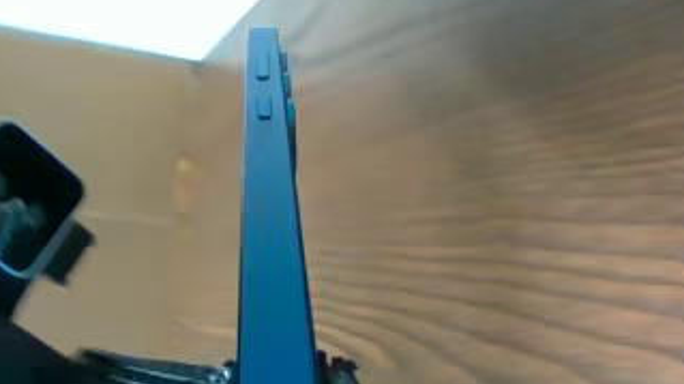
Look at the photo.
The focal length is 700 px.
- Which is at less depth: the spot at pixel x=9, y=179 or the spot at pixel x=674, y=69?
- The spot at pixel x=9, y=179.
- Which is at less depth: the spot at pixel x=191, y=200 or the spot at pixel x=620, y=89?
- The spot at pixel x=620, y=89.
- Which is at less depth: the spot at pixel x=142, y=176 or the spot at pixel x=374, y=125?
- The spot at pixel x=374, y=125.
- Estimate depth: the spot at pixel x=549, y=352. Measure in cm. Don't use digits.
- Thirty-one centimetres.
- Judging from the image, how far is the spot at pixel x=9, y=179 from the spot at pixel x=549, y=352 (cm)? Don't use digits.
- Twenty-three centimetres.
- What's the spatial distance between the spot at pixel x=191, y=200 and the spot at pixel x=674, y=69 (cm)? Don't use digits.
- Sixty-five centimetres.
